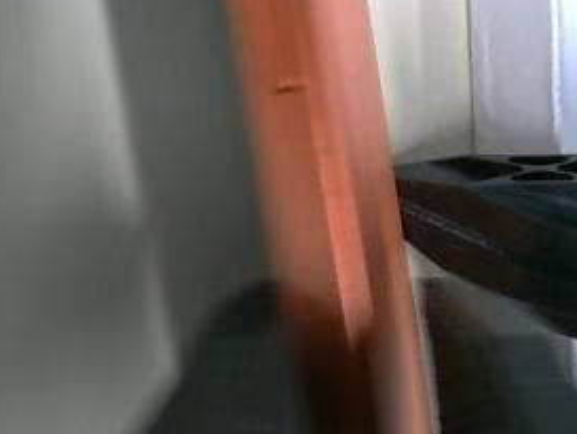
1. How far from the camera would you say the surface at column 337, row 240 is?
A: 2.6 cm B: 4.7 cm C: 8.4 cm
C
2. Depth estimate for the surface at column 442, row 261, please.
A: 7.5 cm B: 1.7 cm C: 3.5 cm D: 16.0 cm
D
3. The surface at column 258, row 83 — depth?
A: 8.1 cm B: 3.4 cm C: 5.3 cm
A
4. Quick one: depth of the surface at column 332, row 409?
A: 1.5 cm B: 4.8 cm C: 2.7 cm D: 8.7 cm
D
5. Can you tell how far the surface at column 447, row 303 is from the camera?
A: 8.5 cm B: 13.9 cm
A
